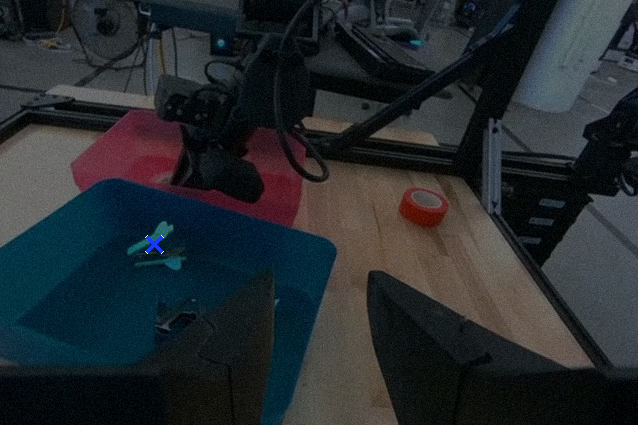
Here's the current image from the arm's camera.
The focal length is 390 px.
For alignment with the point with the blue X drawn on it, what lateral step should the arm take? Left 14.7 cm
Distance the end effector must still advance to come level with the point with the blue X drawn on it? 26.9 cm
